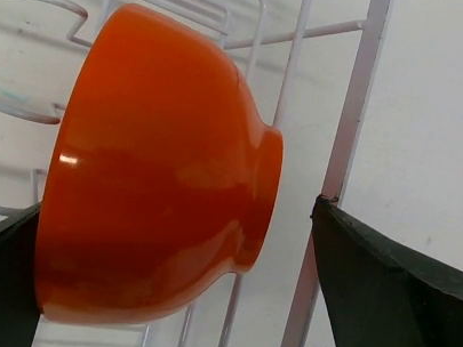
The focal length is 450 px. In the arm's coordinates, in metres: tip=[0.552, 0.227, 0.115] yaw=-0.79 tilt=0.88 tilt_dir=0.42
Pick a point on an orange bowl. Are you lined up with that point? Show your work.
Orange bowl: at (157, 182)
Going straight down, the gripper lands at: (183, 212)
Error right in the image ≈ -0.020 m
Error up in the image ≈ 0.014 m
Image right, in the arm's axes = (cos(yaw), sin(yaw)) = (cos(-0.79), sin(-0.79)) = (0.704, -0.710)
Image up, in the arm's axes = (-sin(yaw), cos(yaw)) = (0.710, 0.704)
Move = error right × image right + error up × image up = -0.020 × (0.704, -0.710) + 0.014 × (0.710, 0.704) = (-0.004, 0.024) m
New position = tip + move = (0.552, 0.227) + (-0.004, 0.024) = (0.548, 0.251) m
Length of the move = √((-0.004)² + 0.024²) = 0.024 m
Lined up (within 0.02 m)? 0.024 ≥ 0.02, so no
